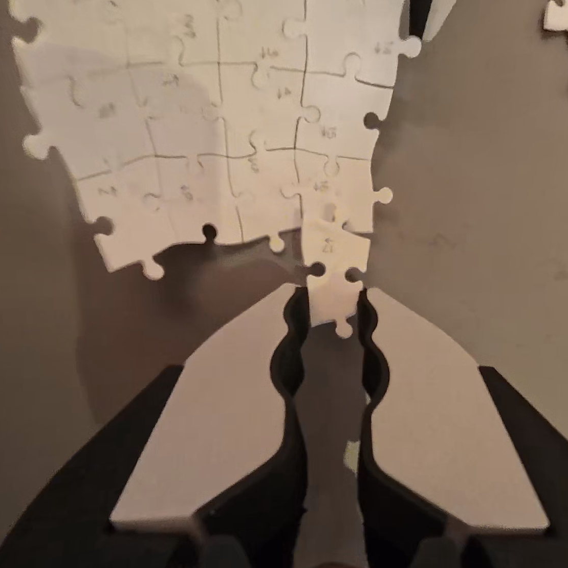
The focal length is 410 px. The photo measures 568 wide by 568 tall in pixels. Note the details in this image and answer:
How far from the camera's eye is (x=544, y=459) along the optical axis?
6.4 cm

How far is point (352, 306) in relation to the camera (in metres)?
0.145

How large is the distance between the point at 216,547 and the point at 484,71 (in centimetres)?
18.6

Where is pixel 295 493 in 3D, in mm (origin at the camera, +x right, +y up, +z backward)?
(2, -41, -75)

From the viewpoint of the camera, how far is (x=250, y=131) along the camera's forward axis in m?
0.147

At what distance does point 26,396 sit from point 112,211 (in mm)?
79

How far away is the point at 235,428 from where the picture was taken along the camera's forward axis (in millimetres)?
77

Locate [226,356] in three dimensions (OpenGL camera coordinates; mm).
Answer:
(-12, -18, -97)

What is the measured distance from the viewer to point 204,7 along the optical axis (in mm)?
123

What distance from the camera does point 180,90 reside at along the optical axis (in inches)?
5.27

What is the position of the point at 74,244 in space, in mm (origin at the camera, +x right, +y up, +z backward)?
(-73, 12, -162)

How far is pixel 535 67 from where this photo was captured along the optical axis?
6.47 inches

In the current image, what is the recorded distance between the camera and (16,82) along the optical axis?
0.547ft

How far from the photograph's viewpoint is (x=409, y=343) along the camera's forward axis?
3.79 inches
